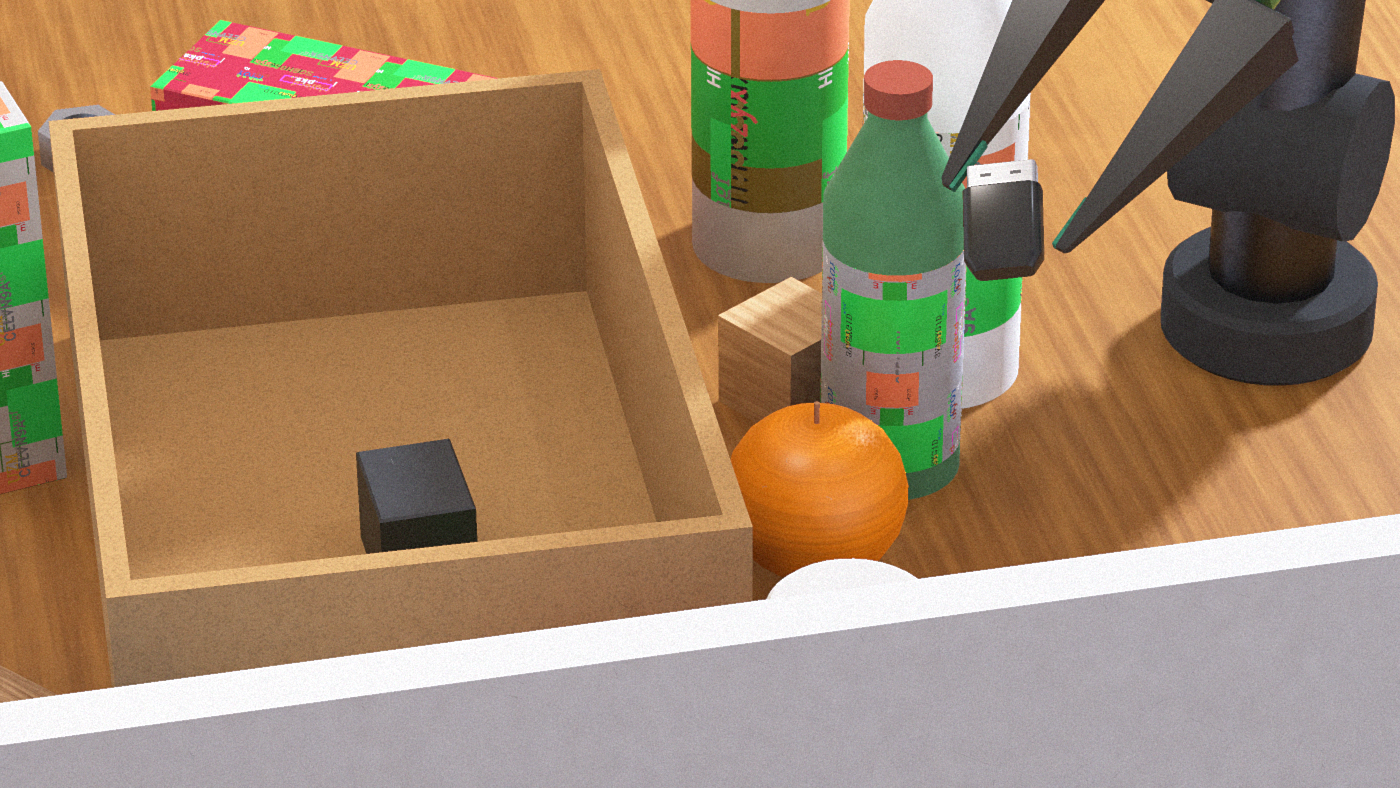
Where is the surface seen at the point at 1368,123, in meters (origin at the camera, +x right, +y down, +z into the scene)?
(0.308, -0.125, 2.030)

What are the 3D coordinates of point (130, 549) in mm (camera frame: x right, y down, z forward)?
(-254, 69, 1969)

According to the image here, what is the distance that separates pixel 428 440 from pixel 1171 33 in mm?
542

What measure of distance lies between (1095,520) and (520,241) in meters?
0.32

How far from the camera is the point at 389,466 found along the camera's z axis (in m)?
1.94

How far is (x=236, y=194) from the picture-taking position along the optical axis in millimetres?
2081

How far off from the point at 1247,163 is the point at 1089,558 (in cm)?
70.0

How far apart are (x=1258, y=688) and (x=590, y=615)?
1.528ft

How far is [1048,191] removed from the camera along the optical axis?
2.23m

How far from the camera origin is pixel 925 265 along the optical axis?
6.350ft

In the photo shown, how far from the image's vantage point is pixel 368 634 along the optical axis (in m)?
1.77

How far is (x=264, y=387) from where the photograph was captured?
207.7cm

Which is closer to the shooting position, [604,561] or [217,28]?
[604,561]

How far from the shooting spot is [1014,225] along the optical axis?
5.661ft

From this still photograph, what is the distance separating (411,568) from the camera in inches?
69.32

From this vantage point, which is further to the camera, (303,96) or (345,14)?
(345,14)

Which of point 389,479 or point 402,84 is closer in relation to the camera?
point 389,479
